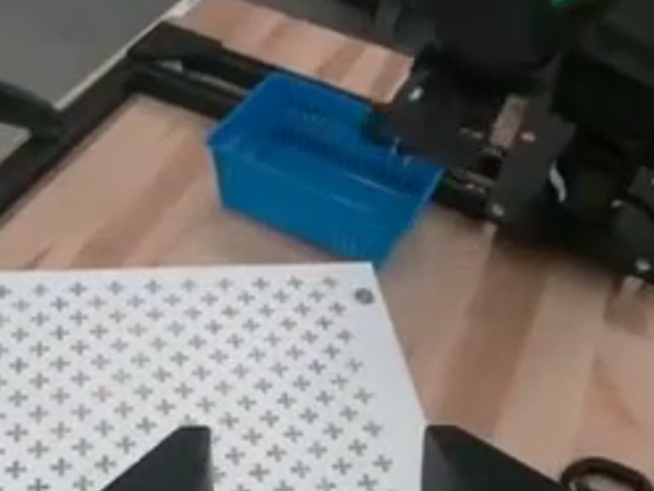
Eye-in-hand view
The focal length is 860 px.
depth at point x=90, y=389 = 12.8 in
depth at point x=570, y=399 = 21.9 in
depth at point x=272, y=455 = 12.6 in
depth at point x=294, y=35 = 32.8 in
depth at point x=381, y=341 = 14.6 in
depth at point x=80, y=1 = 101.8 in
